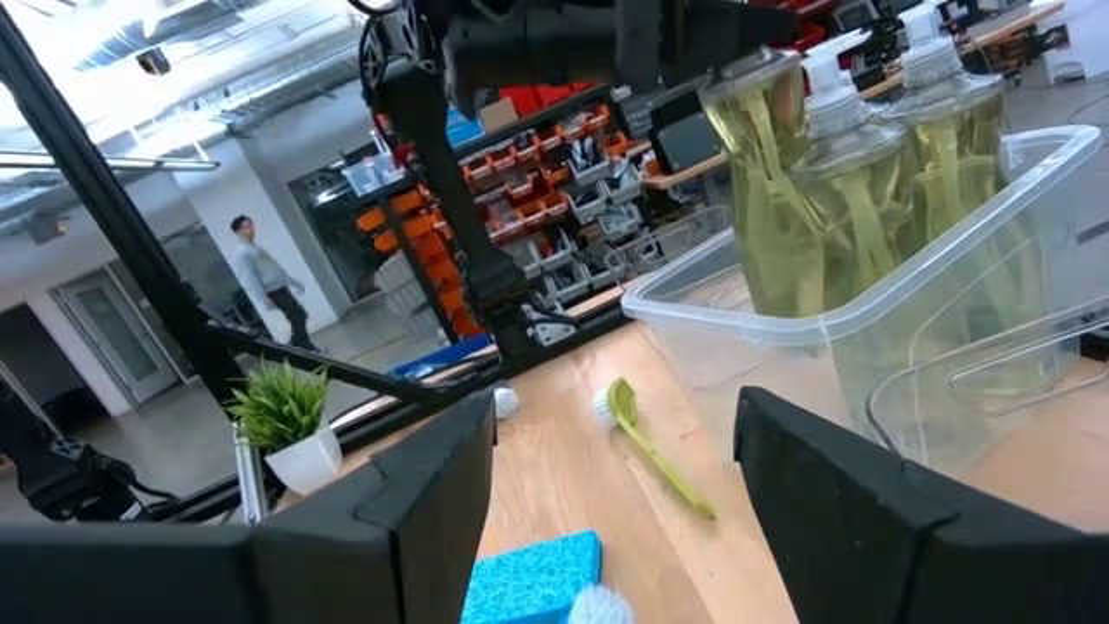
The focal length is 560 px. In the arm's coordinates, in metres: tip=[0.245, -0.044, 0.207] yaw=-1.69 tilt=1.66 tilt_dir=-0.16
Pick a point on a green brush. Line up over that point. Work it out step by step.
Green brush: pixel (614, 401)
Spot straight below the gripper: below the picture
Offset right in the picture ≈ -0.030 m
Offset up in the picture ≈ 0.378 m
Picture right, in the arm's axes = (cos(yaw), sin(yaw)) = (cos(-1.69), sin(-1.69)) = (-0.119, -0.993)
Picture up, in the arm's axes = (-sin(yaw), cos(yaw)) = (0.993, -0.119)
Move = offset right * picture right + offset up * picture up = -0.030 * (-0.119, -0.993) + 0.378 * (0.993, -0.119) = (0.379, -0.015) m
Target = tip + move = (0.245, -0.044) + (0.379, -0.015) = (0.624, -0.059) m
Length of the move = sqrt(0.379^2 + (-0.015)^2) = 0.379 m
Lined up before moving (within 0.02 m)? 0.379 >= 0.02, so no
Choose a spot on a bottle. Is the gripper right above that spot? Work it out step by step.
Bottle: pixel (849, 172)
Spot straight below the gripper: below the picture
Offset right in the picture ≈ 0.148 m
Offset up in the picture ≈ 0.201 m
Picture right, in the arm's axes = (cos(yaw), sin(yaw)) = (cos(-1.69), sin(-1.69)) = (-0.119, -0.993)
Picture up, in the arm's axes = (-sin(yaw), cos(yaw)) = (0.993, -0.119)
Move = offset right * picture right + offset up * picture up = 0.148 * (-0.119, -0.993) + 0.201 * (0.993, -0.119) = (0.182, -0.171) m
Target = tip + move = (0.245, -0.044) + (0.182, -0.171) = (0.427, -0.215) m
Length of the move = sqrt(0.182^2 + (-0.171)^2) = 0.250 m
Lined up (within 0.02 m)? 0.250 >= 0.02, so no
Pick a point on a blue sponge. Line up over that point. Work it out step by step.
Blue sponge: pixel (529, 581)
Spot straight below the gripper: below the picture
Offset right in the picture ≈ -0.118 m
Offset up in the picture ≈ 0.210 m
Picture right, in the arm's axes = (cos(yaw), sin(yaw)) = (cos(-1.69), sin(-1.69)) = (-0.119, -0.993)
Picture up, in the arm's axes = (-sin(yaw), cos(yaw)) = (0.993, -0.119)
Move = offset right * picture right + offset up * picture up = -0.118 * (-0.119, -0.993) + 0.210 * (0.993, -0.119) = (0.223, 0.092) m
Target = tip + move = (0.245, -0.044) + (0.223, 0.092) = (0.468, 0.048) m
Length of the move = sqrt(0.223^2 + 0.092^2) = 0.241 m
Lined up before moving (within 0.02 m)? 0.241 >= 0.02, so no
